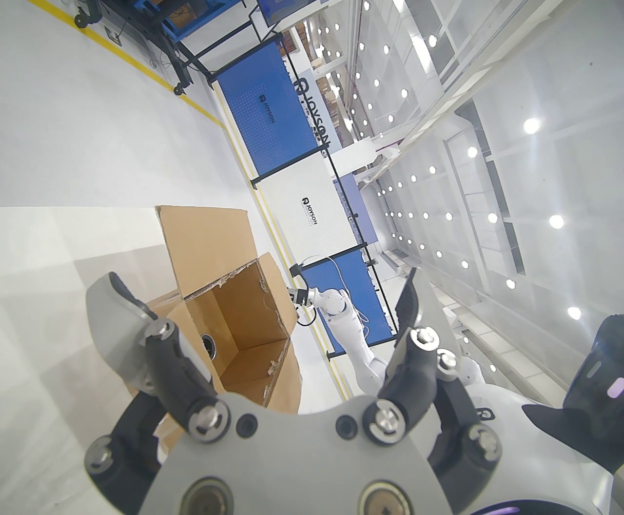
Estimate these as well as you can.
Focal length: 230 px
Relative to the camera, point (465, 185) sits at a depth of 17 feet.
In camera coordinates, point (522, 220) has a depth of 14 feet.
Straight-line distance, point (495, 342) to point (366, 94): 23 feet.
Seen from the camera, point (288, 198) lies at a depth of 10 feet.
